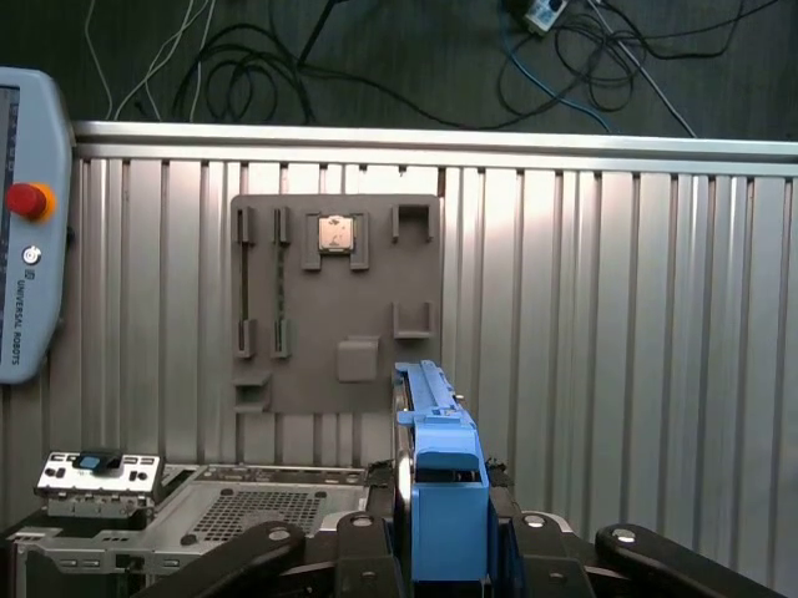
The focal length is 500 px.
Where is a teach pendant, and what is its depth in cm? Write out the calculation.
Location: (25, 224)
Edge pixels: (36, 71), (36, 374)
Span in pixels = 374 - 71 = 303 px
Real span ~ 28.5 cm
Distance = focal length * real span / span in pixels = 500 * 28.5 / 303 = 47.0 cm
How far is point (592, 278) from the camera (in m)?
0.502
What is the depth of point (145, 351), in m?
0.497
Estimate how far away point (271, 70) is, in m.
1.316
